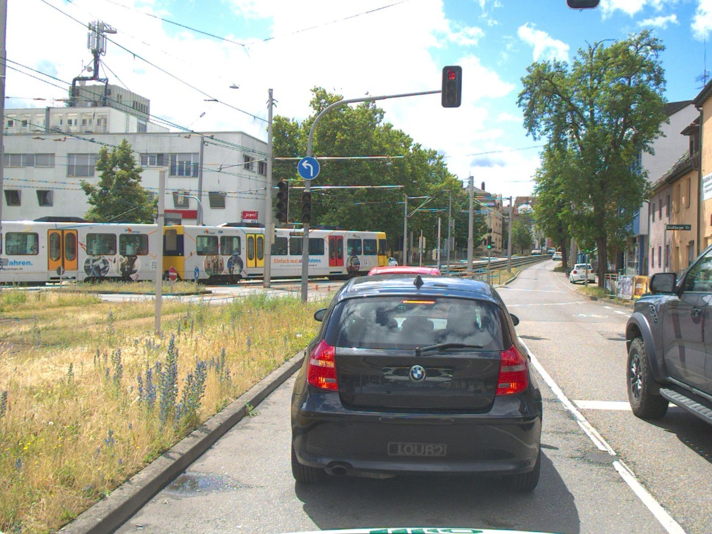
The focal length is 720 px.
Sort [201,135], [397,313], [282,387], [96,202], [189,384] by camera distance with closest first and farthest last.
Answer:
[397,313], [189,384], [282,387], [96,202], [201,135]

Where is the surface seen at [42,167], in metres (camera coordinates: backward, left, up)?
(-74.80, 31.92, 9.63)

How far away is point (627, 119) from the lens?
36.3 metres

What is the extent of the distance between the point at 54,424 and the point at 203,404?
4.45 ft

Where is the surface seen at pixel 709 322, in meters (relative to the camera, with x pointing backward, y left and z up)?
(-5.72, -2.88, -0.43)

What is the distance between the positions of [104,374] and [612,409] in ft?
19.2

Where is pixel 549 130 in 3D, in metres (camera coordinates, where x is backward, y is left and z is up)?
(-39.57, -10.79, 7.27)

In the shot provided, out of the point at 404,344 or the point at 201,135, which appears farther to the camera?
the point at 201,135

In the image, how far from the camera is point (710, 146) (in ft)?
96.7

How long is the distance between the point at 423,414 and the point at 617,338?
12.1 m

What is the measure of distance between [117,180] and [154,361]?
5520cm

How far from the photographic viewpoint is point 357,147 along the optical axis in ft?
244

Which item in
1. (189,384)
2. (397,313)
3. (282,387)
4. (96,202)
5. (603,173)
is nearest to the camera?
(397,313)

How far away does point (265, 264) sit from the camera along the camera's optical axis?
4654 cm

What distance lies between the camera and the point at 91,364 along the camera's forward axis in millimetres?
9322

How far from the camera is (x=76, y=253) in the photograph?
39.6 m

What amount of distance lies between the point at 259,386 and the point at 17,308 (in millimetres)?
15195

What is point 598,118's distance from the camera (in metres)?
36.7

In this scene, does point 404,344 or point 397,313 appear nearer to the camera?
point 404,344

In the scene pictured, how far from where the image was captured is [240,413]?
6857mm

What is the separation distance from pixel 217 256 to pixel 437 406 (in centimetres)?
4044

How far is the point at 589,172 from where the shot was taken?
36.3m

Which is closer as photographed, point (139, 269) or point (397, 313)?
point (397, 313)
